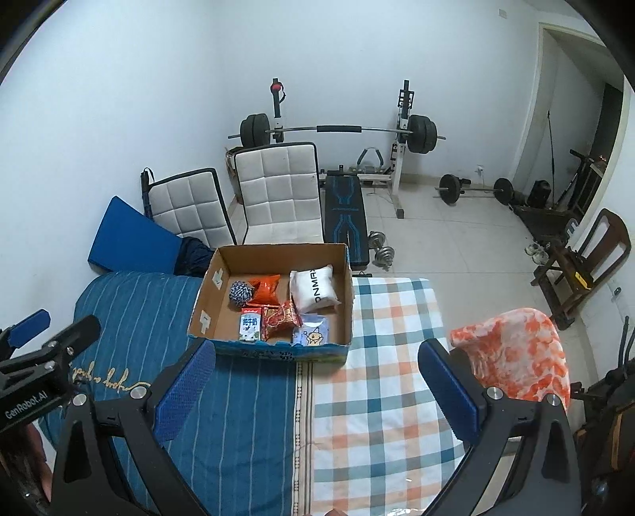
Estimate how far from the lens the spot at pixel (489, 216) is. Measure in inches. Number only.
79.4
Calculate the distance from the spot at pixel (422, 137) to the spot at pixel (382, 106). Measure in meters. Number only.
0.531
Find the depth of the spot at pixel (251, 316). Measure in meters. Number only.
0.545
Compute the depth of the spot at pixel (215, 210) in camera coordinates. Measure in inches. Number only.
42.7
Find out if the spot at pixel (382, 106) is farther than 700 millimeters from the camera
Yes.
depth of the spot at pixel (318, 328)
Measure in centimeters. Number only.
51.4
